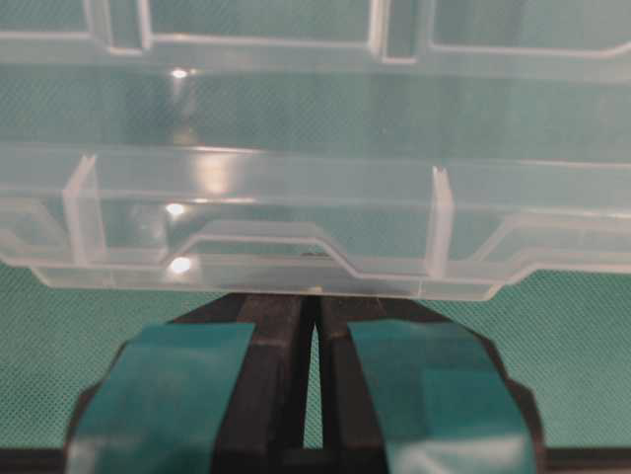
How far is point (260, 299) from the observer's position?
0.352 ft

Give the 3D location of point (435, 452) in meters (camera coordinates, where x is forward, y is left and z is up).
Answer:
(0.065, -0.014, -0.023)

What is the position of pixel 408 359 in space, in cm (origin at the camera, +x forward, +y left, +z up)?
(8.2, -1.4, -1.7)

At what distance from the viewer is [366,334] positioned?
0.296 ft

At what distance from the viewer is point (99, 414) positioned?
0.228 feet

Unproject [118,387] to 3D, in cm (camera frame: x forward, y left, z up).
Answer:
(7.4, 2.2, -1.8)

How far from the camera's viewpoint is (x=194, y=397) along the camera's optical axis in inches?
2.88

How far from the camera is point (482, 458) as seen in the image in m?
0.066

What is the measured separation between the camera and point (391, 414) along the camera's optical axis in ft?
0.233

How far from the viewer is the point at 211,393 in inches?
2.92

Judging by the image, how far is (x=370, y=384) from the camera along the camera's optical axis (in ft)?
0.253

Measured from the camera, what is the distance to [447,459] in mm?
65
